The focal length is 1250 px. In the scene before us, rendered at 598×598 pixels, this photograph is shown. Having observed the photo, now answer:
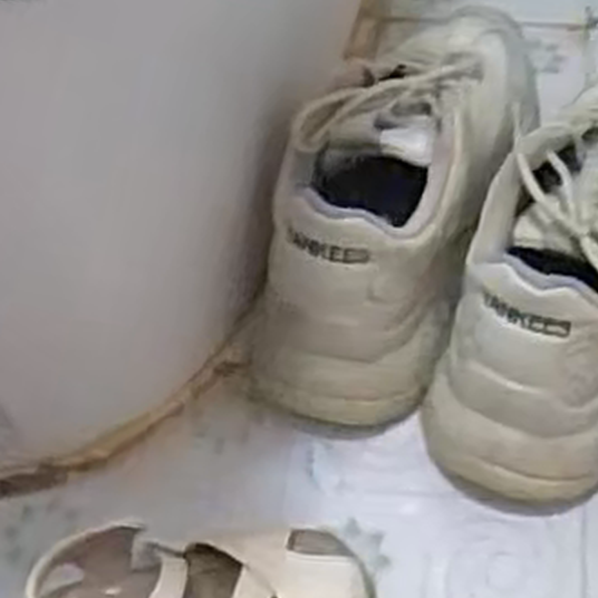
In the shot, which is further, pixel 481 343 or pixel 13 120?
pixel 13 120

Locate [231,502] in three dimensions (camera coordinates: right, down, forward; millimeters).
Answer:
(-34, 103, 647)

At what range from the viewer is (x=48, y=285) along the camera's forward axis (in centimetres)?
75.4

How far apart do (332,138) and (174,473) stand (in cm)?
19.0

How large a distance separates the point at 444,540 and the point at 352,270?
13.9cm

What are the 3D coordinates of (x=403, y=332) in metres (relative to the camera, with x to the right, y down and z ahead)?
(0.053, 0.017, 0.637)

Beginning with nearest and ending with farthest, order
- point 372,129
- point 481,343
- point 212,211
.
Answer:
point 481,343 < point 372,129 < point 212,211

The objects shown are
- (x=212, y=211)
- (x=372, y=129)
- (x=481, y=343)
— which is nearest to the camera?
(x=481, y=343)

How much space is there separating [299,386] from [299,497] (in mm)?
55

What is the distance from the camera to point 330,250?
0.597 m

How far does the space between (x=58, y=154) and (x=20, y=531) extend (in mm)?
210

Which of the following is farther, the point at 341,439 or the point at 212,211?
the point at 212,211

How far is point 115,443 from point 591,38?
432 millimetres

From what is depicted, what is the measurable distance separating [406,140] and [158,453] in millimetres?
208

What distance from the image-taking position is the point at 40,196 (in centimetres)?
72.5

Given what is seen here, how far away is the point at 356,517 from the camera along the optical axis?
625 mm

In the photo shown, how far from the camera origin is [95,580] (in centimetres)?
59.9

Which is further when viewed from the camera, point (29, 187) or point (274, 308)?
point (29, 187)

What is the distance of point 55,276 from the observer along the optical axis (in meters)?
0.752

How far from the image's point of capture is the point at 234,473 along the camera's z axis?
2.142 ft

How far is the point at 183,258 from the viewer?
74.0 cm

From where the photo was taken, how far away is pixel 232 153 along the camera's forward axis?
70.7 centimetres

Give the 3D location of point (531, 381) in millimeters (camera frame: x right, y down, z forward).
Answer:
(108, 38, 575)
